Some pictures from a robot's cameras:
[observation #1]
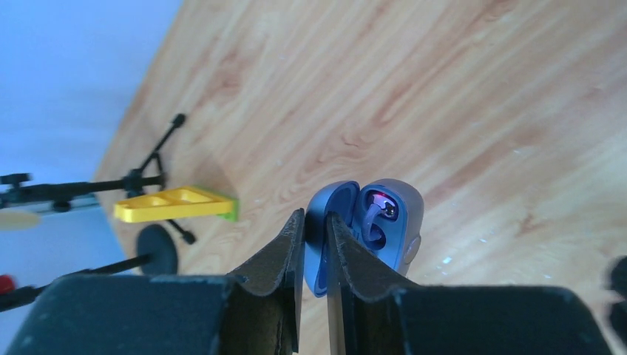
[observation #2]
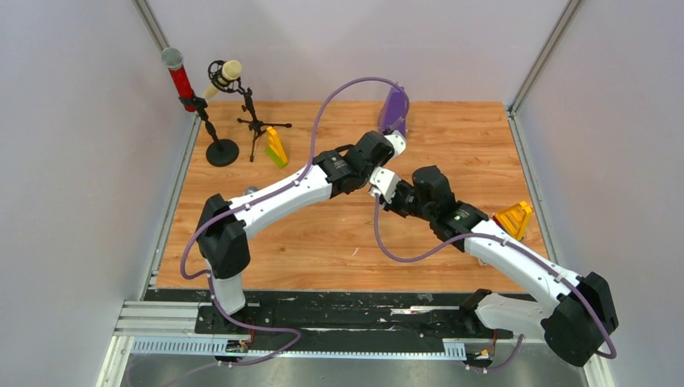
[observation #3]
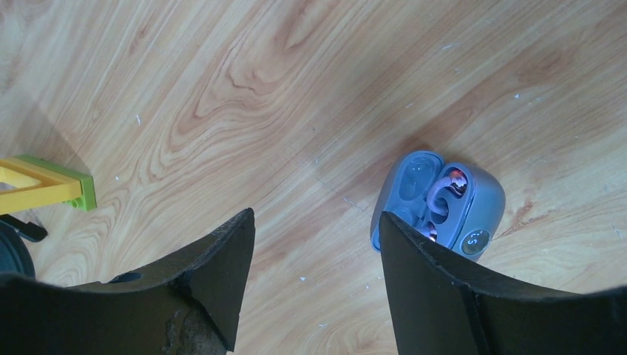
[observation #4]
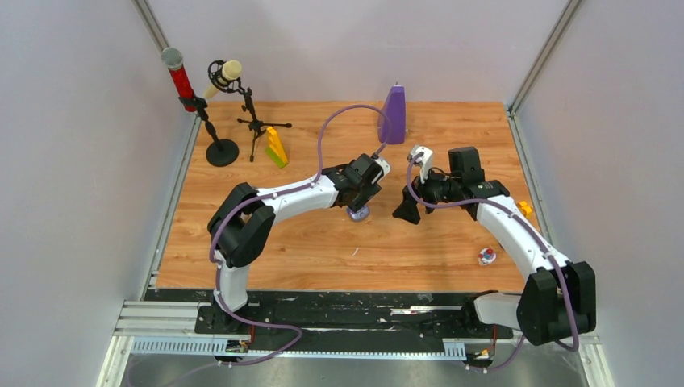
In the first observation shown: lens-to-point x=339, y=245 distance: 10.0 centimeters
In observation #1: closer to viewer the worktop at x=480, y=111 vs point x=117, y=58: the worktop at x=480, y=111
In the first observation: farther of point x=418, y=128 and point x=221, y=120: point x=221, y=120
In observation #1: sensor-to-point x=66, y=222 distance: 64.8 centimeters
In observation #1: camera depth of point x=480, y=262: 28.9 centimeters
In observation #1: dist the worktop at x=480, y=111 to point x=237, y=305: 29.4 centimeters
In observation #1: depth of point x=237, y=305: 3.5 centimeters
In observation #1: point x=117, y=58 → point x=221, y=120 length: 20.3 centimeters
